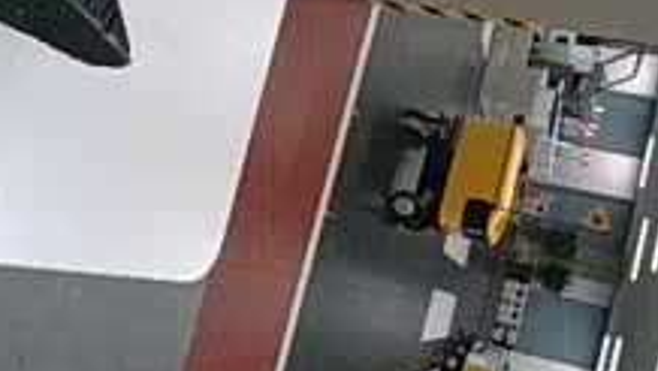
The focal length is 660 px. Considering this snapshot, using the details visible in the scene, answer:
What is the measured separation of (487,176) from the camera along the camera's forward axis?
157.30 inches

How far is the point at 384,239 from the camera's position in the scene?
4.389 meters

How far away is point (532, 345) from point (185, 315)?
45.776ft

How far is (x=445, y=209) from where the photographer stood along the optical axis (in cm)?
404.0

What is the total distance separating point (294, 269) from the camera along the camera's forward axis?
2.993 meters

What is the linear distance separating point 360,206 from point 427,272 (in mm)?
2515

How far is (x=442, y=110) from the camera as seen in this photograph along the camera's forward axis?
515.9cm

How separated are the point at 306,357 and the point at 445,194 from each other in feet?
4.476

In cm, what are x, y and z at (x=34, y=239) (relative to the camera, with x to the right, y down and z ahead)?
(-15.9, 3.0, 37.0)

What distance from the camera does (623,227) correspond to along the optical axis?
44.187 feet

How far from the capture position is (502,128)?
160.48 inches

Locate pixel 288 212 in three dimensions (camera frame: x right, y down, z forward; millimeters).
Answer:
(-165, 119, 2806)

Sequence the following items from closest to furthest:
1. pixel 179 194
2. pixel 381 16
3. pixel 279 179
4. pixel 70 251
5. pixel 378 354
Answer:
pixel 70 251 → pixel 179 194 → pixel 279 179 → pixel 381 16 → pixel 378 354

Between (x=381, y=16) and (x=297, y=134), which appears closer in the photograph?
(x=297, y=134)

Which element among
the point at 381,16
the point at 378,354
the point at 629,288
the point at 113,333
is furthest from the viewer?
the point at 629,288

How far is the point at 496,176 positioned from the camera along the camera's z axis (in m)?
3.979

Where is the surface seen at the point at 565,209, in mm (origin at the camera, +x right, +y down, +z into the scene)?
(5167, 524, 13843)

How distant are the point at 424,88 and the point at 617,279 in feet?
36.686

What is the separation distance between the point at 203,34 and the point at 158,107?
70 millimetres

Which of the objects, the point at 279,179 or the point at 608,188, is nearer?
the point at 279,179

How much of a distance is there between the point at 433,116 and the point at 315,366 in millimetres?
1770

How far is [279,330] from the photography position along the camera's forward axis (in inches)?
117.28

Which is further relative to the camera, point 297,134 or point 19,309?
point 297,134
